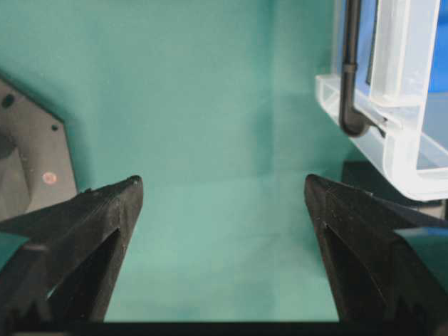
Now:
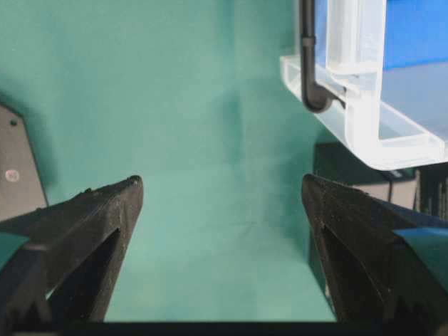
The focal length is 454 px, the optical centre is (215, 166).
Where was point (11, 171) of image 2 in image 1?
[48, 173]
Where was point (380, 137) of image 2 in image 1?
[418, 168]
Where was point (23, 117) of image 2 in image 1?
[63, 123]
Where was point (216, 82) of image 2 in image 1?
[252, 97]
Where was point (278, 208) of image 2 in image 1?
[302, 222]
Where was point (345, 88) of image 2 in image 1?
[385, 118]
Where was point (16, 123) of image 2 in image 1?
[56, 128]
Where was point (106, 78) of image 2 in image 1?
[145, 88]
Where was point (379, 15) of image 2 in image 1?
[426, 52]
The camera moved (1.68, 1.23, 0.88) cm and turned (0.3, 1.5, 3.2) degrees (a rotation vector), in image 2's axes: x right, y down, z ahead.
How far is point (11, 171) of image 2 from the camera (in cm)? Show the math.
Same point in image 1: (48, 173)
Lens distortion: small
Corrected for the turn = (48, 173) rotated by (-0.3, -1.5, -3.2) degrees = (35, 185)
Parallax in x = 35 - 11 = 24 px
Pixels from centre = 35 - 215 = -180 px
Depth = (focal length * move right - pixels from centre * move ahead) / parallax = (454 * 1.68 - (-180) * 0.88) / 24 = (762.72 - (-158.4)) / 24 = 921.12 / 24 = 38.4 cm
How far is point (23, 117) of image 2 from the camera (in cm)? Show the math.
Same point in image 1: (63, 123)
Lens distortion: small
Corrected for the turn = (63, 123) rotated by (-0.3, -1.5, -3.2) degrees = (48, 134)
Parallax in x = 48 - 23 = 25 px
Pixels from centre = 48 - 215 = -167 px
Depth = (focal length * move right - pixels from centre * move ahead) / parallax = (454 * 1.68 - (-167) * 0.88) / 25 = (762.72 - (-146.96)) / 25 = 909.68 / 25 = 36.4 cm
